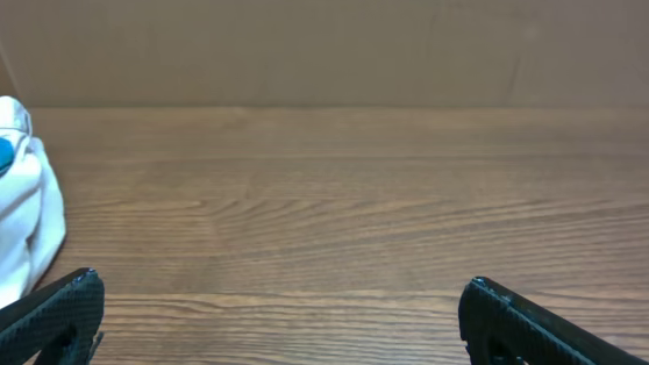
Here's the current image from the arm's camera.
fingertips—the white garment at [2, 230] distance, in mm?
Around 306 mm to the white garment at [2, 230].

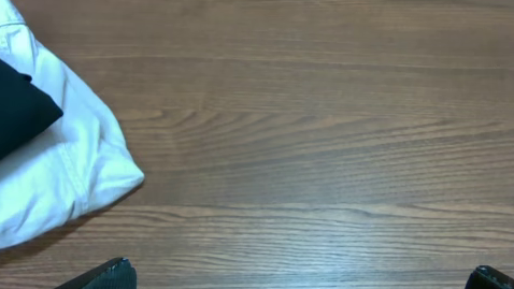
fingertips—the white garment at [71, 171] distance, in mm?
Around 304 mm to the white garment at [71, 171].

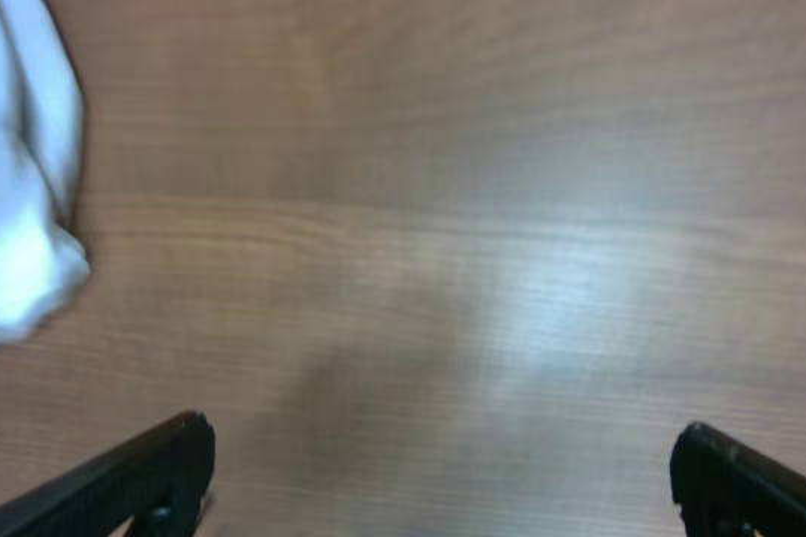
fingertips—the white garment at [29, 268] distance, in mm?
Around 246 mm to the white garment at [29, 268].

